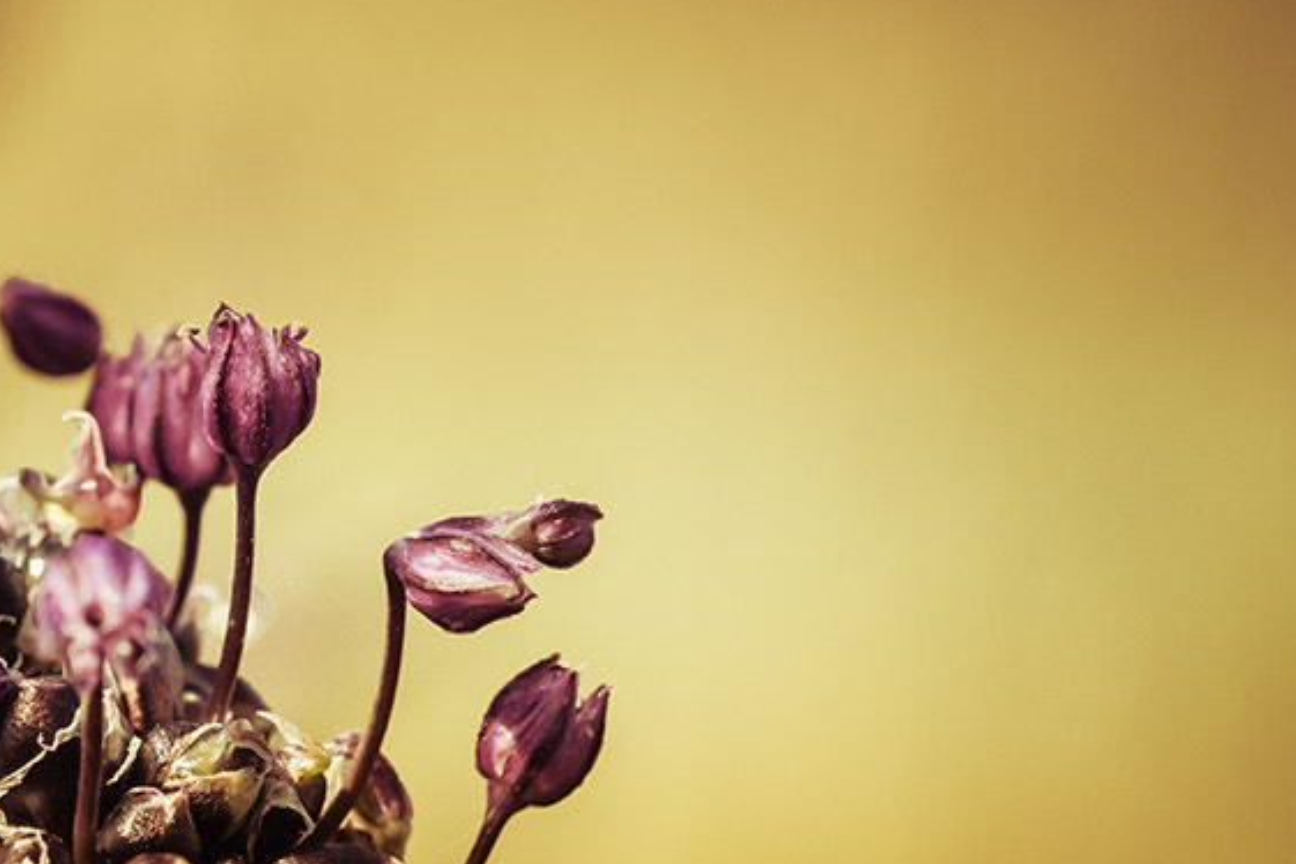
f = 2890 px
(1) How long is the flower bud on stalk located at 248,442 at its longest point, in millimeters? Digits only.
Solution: 14
